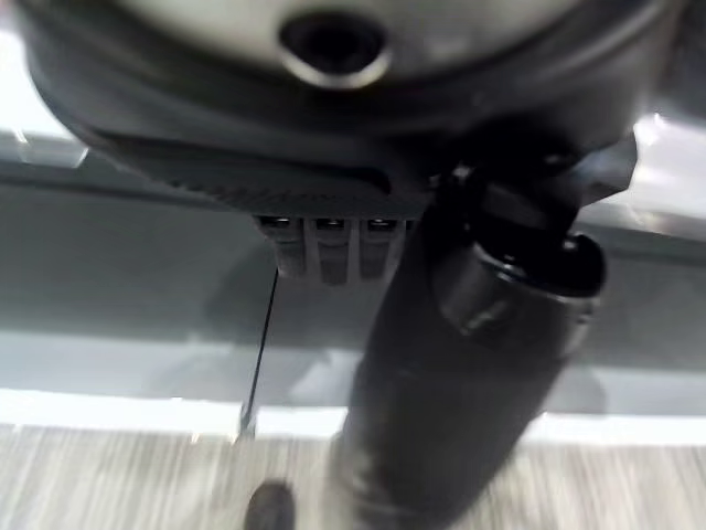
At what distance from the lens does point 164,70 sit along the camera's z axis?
0.04m

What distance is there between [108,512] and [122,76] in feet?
1.94

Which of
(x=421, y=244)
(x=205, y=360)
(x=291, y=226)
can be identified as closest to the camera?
(x=421, y=244)

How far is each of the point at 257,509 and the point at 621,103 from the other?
539 millimetres

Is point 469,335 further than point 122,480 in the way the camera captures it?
No

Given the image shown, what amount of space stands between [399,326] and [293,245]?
0.241 feet

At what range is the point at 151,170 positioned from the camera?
0.195 feet

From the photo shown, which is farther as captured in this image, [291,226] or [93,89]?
[291,226]

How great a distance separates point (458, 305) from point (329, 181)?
0.03 m

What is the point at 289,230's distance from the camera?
0.12 m

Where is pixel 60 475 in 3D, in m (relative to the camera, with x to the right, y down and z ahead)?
(-0.412, 0.260, 0.438)

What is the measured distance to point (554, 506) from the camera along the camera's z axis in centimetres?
50.7

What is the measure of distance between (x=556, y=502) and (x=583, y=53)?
64.9 cm

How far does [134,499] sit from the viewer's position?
1.446 ft

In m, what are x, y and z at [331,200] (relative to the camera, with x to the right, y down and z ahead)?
(-0.008, -0.017, 0.072)

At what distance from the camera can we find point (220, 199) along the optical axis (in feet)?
0.23

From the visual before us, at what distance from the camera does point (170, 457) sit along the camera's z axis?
0.47 metres

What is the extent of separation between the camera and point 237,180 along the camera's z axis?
0.06m

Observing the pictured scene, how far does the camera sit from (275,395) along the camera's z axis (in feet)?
1.27

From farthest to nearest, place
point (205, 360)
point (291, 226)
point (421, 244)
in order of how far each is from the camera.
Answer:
1. point (205, 360)
2. point (291, 226)
3. point (421, 244)

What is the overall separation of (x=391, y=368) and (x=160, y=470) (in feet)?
1.78

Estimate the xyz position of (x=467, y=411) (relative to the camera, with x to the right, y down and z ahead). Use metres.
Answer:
(0.019, 0.025, 0.063)

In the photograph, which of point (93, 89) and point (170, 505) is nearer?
point (93, 89)
